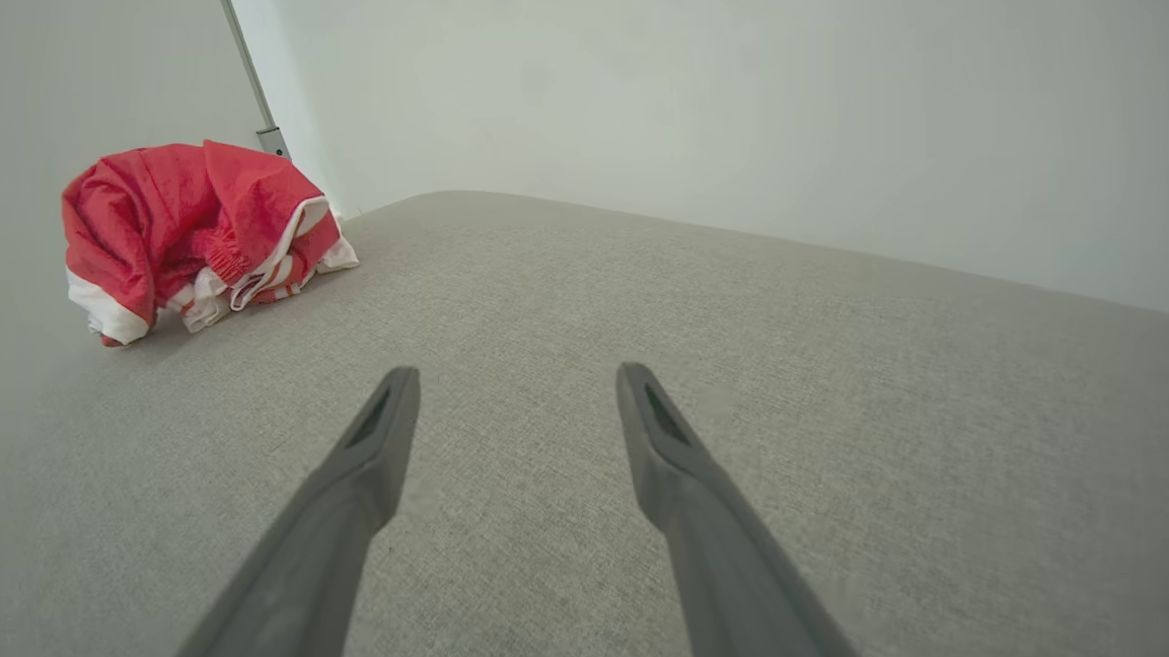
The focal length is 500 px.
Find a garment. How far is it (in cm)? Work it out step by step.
Position in the image: (204, 233)
Edge pixels: (67, 275), (311, 183)
Size in the image = √((311 − 67)² + (275 − 183)²) = 261 px
Real size ≈ 16.9 cm
Distance from the camera = focal length × real size / size in the image = 500 × 16.9 / 261 = 32.4 cm
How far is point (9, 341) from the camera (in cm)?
77.1
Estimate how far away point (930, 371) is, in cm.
21.4
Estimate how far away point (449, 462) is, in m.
0.21
